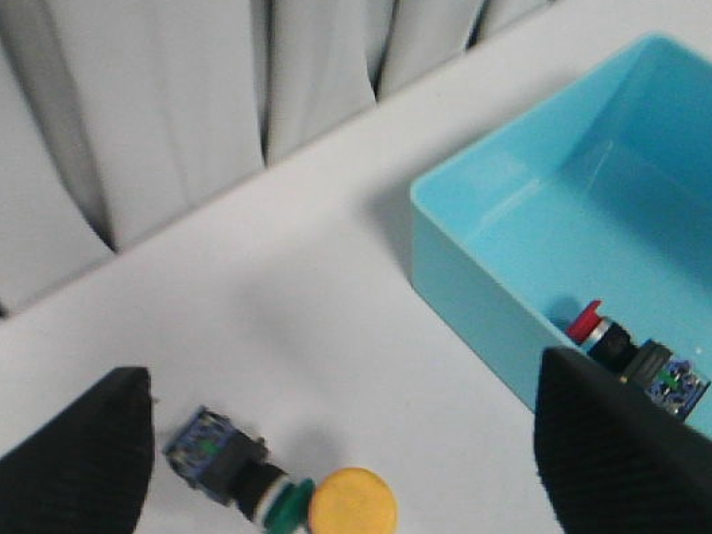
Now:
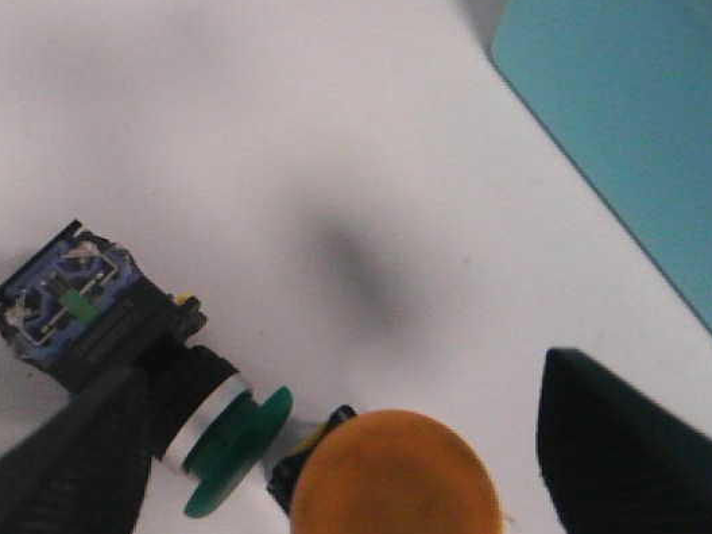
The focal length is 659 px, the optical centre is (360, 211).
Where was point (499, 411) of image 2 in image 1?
[433, 489]
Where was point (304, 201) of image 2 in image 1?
[317, 382]
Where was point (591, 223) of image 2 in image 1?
[479, 375]
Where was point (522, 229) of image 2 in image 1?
[440, 384]
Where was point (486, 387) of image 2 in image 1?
[425, 476]
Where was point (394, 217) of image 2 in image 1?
[367, 385]
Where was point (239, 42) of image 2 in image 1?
[276, 298]
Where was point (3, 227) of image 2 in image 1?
[164, 415]
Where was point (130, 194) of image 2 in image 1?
[226, 390]
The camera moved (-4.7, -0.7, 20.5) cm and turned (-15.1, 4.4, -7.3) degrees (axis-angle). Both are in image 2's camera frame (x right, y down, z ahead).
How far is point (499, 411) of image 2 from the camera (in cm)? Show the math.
In image 1: (433, 489)
Lens distortion: small
Without the rotation = (433, 489) rotated by (15.1, -4.4, 7.3) degrees = (356, 304)
Parallax in x = 356 − 499 = -143 px
Pixels from centre = 356 − 360 = -4 px
Depth = (focal length × move right − pixels from centre × move ahead) / parallax = (659 × (-4.7) − (-4) × 20.5) / (-143) = (-3097.3 − (-82)) / (-143) = -3015.3 / (-143) = 21.1 cm
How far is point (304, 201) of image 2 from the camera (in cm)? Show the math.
In image 1: (317, 382)
Lens distortion: small
Without the rotation = (317, 382) rotated by (15.1, -4.4, 7.3) degrees = (258, 196)
Parallax in x = 258 − 304 = -46 px
Pixels from centre = 258 − 360 = -102 px
Depth = (focal length × move right − pixels from centre × move ahead) / parallax = (659 × (-4.7) − (-102) × 20.5) / (-46) = (-3097.3 − (-2091)) / (-46) = -1006.3 / (-46) = 21.9 cm
